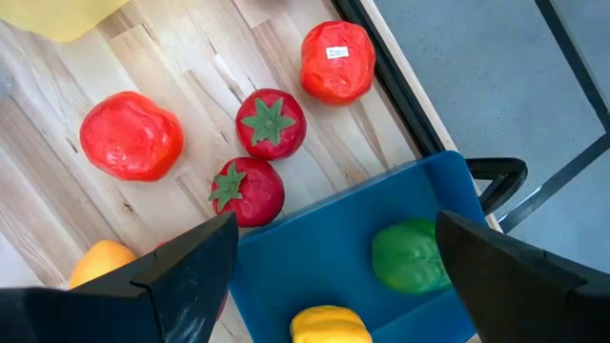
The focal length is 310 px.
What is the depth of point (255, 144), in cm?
27.5
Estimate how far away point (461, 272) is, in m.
0.091
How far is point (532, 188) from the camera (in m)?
1.370
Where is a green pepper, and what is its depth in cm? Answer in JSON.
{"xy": [410, 255], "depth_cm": 28.8}
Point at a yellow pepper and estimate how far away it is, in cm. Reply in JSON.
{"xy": [329, 326], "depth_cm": 29.1}
